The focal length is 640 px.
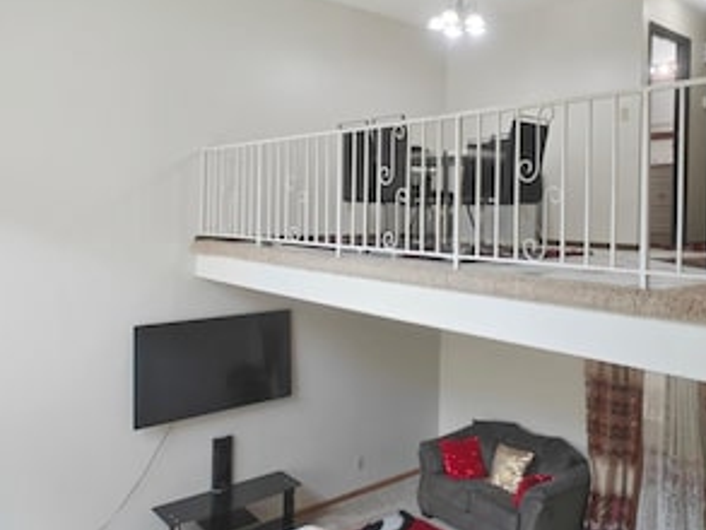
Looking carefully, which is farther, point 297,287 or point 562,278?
point 297,287

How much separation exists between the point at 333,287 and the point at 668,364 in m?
2.01

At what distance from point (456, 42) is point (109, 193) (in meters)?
3.73

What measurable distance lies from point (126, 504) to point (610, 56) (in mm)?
5136

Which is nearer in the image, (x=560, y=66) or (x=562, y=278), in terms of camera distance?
(x=562, y=278)

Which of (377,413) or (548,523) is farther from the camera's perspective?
(377,413)

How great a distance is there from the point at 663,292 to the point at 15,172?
4.07m

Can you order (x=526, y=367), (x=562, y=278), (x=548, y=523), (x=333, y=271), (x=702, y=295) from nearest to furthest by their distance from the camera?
1. (x=702, y=295)
2. (x=562, y=278)
3. (x=333, y=271)
4. (x=548, y=523)
5. (x=526, y=367)

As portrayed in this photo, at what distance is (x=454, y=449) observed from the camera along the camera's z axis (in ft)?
19.0

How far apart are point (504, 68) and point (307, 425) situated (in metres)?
3.84

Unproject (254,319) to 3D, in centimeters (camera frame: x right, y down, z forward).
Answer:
(-75, 41, 554)

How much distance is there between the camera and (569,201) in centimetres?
563

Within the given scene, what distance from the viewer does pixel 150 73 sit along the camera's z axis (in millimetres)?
4889

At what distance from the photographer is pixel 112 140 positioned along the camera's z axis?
4792mm

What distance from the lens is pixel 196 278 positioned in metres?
5.28

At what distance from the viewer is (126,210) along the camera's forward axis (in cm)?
492

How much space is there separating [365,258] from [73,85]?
8.31 ft

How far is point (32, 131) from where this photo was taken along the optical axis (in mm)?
4505

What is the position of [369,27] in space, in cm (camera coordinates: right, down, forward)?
(20, -232, 601)

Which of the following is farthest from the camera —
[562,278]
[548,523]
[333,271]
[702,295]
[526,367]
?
[526,367]

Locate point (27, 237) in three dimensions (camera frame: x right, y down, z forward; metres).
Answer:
(-2.05, -0.22, 4.58)

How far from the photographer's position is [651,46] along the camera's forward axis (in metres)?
4.91

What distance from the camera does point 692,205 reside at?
505cm
